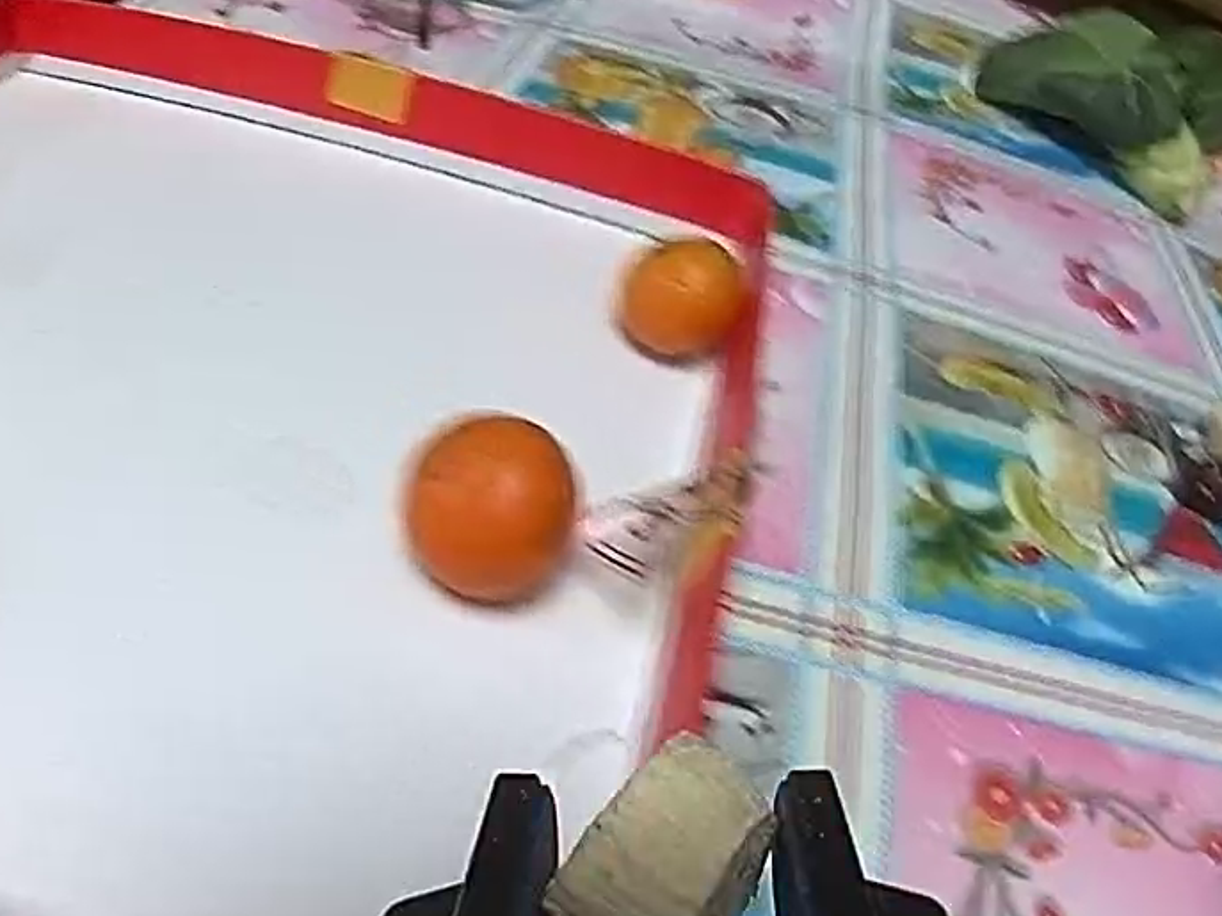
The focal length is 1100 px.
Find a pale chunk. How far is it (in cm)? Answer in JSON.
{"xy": [662, 888], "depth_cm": 10.1}
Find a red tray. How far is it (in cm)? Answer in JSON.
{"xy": [739, 458], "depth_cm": 21.4}
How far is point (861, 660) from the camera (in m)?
0.224
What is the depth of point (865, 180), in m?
0.392
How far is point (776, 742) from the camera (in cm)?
20.4
